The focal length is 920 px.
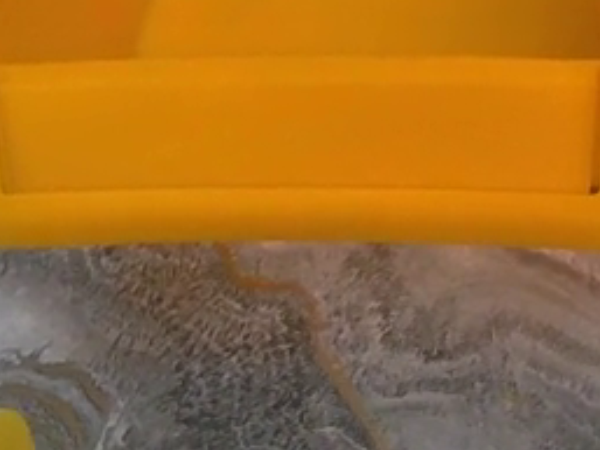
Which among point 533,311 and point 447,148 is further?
point 533,311

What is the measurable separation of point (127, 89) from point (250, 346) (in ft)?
0.167

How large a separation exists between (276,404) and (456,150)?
5.5 cm

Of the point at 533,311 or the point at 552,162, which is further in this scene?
the point at 533,311

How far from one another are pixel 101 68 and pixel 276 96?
2.7 centimetres

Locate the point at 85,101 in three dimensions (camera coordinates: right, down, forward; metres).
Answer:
(-0.031, -0.019, 0.143)

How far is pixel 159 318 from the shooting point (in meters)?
0.172

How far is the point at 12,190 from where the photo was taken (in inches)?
5.88

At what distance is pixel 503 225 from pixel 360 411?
0.042 metres

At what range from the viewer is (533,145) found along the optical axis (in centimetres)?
12.8

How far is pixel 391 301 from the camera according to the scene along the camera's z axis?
0.164 metres

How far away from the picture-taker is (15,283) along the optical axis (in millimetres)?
181

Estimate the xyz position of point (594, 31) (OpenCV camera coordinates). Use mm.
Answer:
(61, -40, 181)

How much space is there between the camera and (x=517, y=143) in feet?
0.423

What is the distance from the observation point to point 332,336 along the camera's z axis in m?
0.163

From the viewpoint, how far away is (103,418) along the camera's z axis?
0.540 feet

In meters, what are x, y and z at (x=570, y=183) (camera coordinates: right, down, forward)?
(0.039, -0.006, 0.129)

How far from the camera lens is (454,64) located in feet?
0.426

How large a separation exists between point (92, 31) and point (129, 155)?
5.0 centimetres

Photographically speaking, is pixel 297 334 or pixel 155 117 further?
pixel 297 334

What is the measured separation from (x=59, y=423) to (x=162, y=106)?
59mm
